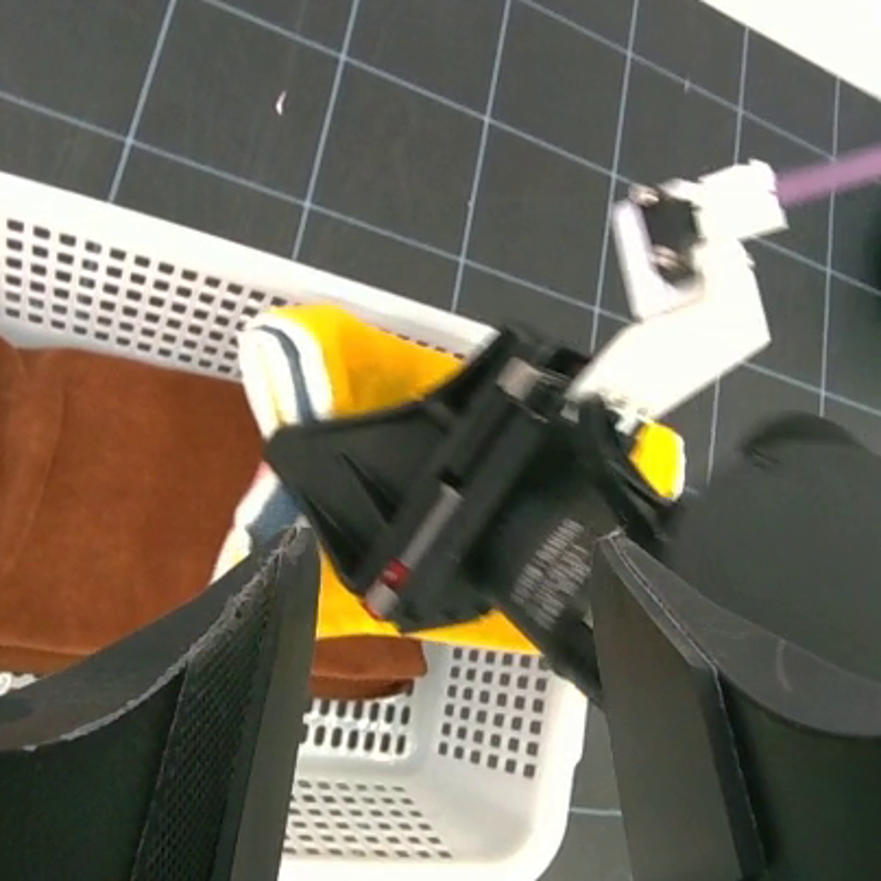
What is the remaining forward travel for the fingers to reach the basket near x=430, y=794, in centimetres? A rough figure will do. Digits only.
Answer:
6
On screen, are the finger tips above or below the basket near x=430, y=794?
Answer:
Above.
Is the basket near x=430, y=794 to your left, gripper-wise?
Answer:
Yes.
